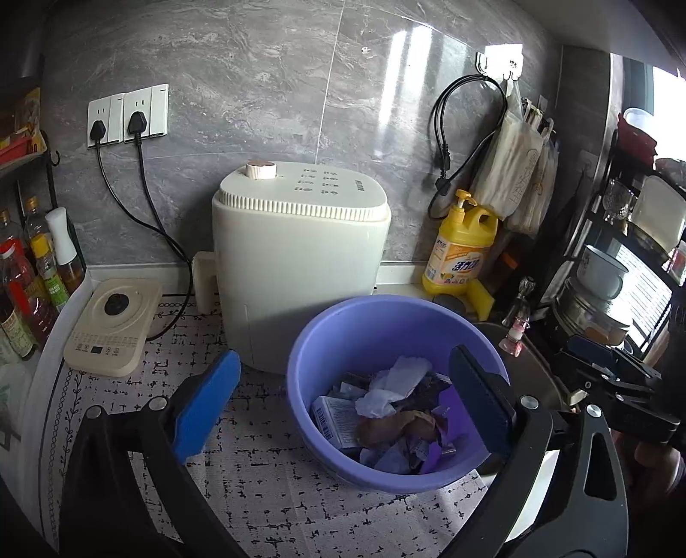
From where the picture was taken, the purple bucket @ (326, 344) is about 0.252 m away.
The purple bucket @ (326, 344) and the point at (495, 268) are 0.561 m apart.
The distance of the point at (464, 136) from the point at (189, 198) is about 0.536 m.
Ranking the point at (189, 198) and the point at (495, 268) by depth, the farther comes out as the point at (495, 268).
The estimated depth of the point at (482, 398) from the camera is 0.079 m.
